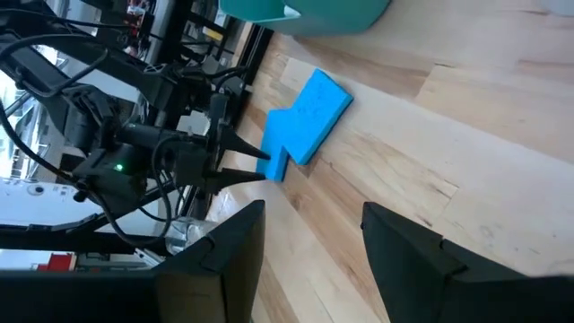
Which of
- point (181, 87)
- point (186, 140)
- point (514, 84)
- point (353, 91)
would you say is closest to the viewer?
point (514, 84)

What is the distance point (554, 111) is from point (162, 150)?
384mm

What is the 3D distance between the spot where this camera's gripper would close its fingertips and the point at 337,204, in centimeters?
21.9

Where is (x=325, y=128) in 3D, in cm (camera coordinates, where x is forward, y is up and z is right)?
(34.5, 4.1, 4.5)

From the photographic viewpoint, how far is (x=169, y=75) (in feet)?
1.658

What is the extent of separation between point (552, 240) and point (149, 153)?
406 millimetres

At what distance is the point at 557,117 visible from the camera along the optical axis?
0.181 meters

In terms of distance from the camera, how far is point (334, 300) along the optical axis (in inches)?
11.64

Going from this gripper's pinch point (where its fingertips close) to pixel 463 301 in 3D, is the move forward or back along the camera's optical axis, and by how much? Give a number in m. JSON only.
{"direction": "back", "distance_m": 0.056}

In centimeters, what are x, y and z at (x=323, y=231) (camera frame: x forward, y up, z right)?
(33.0, -7.7, 4.1)

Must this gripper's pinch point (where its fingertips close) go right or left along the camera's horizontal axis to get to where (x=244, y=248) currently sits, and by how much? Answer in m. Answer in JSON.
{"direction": "left", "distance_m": 0.021}

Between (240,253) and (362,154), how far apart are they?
0.254m

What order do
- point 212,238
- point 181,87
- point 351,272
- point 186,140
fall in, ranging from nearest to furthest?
point 212,238 < point 351,272 < point 186,140 < point 181,87

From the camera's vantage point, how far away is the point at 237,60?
0.674 meters

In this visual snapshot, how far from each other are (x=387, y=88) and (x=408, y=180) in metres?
0.102

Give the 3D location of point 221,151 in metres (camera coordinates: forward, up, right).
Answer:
(0.621, 0.026, -0.138)

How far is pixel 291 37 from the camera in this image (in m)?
0.495

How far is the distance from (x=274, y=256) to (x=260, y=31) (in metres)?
0.425

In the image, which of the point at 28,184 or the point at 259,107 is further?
the point at 28,184

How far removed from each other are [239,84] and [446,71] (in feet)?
1.323

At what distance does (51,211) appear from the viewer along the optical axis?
137.35 inches

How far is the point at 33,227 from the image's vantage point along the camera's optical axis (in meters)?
0.543

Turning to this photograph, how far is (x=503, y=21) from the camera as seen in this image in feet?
0.719

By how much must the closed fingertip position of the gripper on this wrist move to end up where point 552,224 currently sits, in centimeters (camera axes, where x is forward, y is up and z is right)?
(6.3, -1.8, 14.8)

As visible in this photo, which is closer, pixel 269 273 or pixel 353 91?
pixel 353 91

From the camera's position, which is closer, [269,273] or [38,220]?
[269,273]

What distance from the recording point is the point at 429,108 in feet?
0.839
